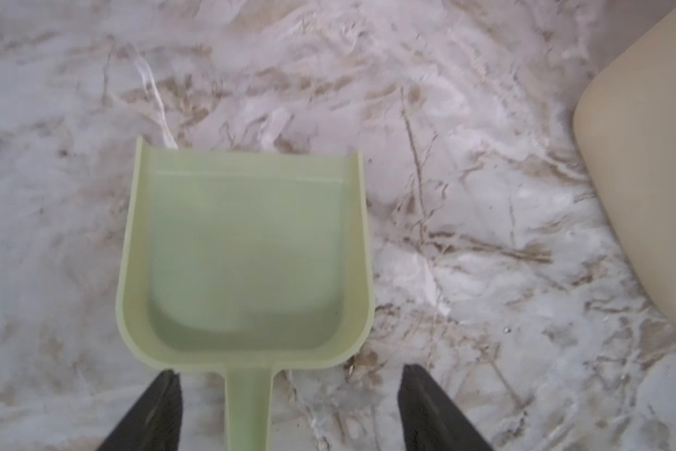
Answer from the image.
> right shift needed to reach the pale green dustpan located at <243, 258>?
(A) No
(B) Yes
(A)
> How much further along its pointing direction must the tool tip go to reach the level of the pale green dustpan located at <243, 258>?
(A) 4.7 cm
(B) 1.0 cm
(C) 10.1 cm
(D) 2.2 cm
(C)
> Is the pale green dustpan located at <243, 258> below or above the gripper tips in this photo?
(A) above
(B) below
(A)
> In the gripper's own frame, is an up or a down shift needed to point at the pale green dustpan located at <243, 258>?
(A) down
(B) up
(A)
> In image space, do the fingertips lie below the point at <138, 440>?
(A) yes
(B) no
(B)
